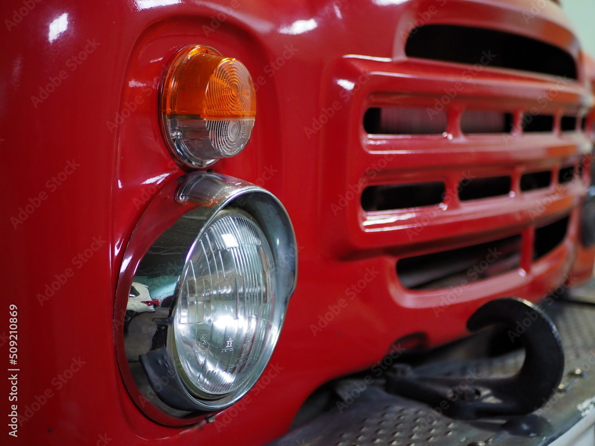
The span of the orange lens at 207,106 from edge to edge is 10.3 centimetres.
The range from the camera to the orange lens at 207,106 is 77.4 centimetres.
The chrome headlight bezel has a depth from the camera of 75.9 centimetres.
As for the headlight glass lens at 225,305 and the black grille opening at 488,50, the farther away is the black grille opening.
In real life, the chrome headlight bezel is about 21.9 centimetres long.
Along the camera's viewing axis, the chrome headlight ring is 78.9 centimetres out.
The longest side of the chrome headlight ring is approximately 22.4 centimetres.
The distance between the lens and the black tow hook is 106.1 centimetres.
